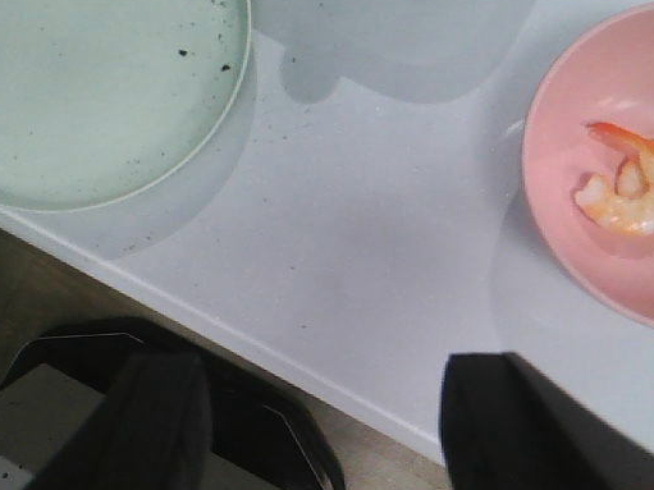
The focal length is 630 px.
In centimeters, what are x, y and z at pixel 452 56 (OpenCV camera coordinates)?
(6.4, -9.6, 32.2)

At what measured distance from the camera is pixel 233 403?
0.943 metres

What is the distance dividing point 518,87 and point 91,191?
0.220 meters

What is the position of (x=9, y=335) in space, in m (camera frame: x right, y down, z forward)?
(-0.563, 0.161, 1.115)

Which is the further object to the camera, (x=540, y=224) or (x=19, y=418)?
(x=19, y=418)

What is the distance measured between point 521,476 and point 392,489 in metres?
1.002

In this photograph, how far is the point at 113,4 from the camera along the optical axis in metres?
0.326

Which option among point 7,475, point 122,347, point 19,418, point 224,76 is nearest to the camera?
point 224,76

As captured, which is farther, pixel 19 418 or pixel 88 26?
pixel 19 418

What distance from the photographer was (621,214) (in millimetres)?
289

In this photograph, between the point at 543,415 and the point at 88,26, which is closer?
the point at 543,415

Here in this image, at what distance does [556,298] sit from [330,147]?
0.131 meters

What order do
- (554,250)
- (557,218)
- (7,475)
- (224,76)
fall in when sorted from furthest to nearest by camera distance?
(7,475)
(224,76)
(557,218)
(554,250)

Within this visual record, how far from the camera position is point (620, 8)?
1.060 feet

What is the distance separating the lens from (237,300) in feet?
1.009

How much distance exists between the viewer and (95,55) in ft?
1.060

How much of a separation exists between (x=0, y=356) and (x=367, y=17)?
1.035 m

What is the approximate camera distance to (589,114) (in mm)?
301

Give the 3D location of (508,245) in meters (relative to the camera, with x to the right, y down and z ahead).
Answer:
(0.088, 0.000, 0.309)

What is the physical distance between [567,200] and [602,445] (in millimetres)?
236

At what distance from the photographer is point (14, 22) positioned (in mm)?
328

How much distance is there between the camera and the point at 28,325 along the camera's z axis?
3.660ft
